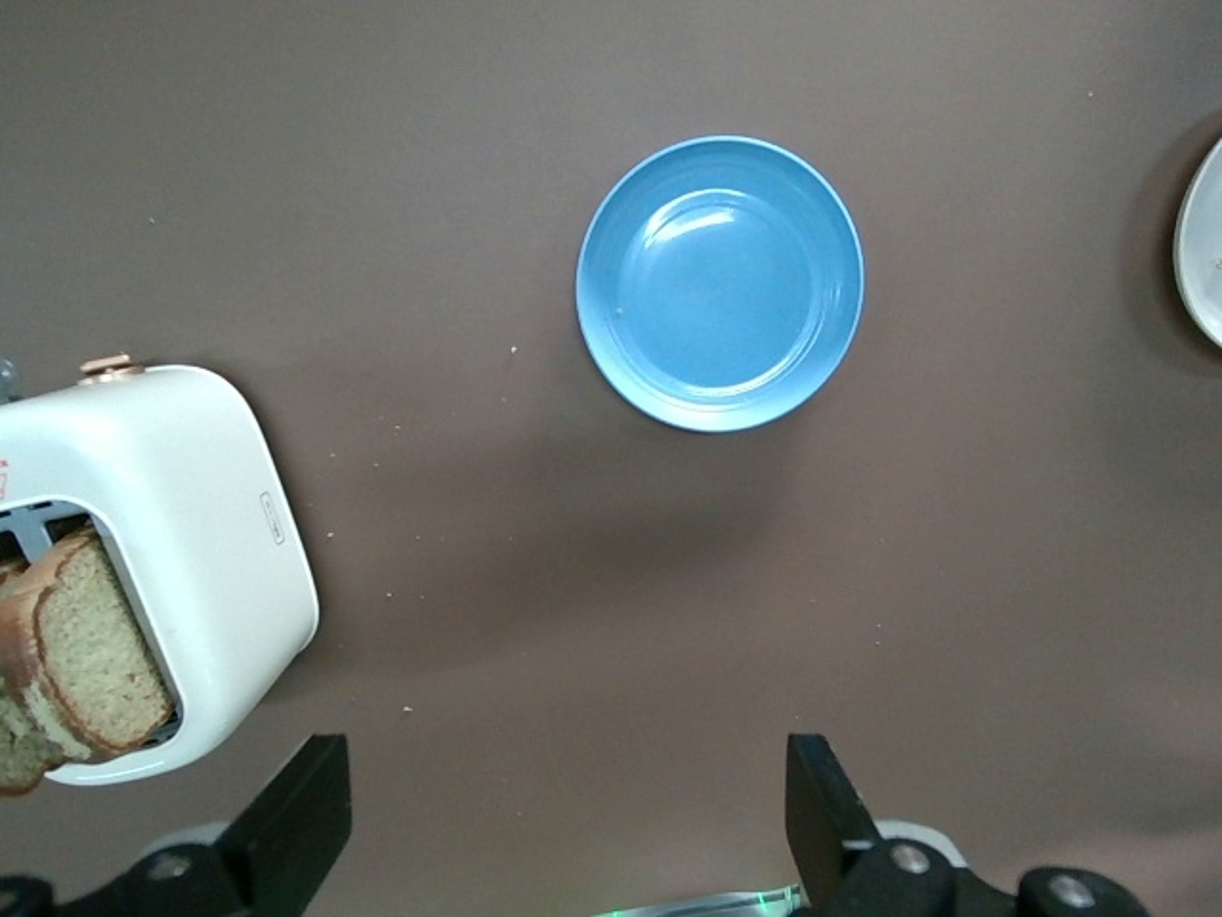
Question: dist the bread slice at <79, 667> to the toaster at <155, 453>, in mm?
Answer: Approx. 116 millimeters.

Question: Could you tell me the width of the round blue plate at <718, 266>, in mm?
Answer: Approx. 195 millimeters.

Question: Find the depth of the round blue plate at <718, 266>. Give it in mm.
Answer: Approx. 520 millimeters.

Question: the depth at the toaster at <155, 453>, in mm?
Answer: Approx. 407 millimeters.

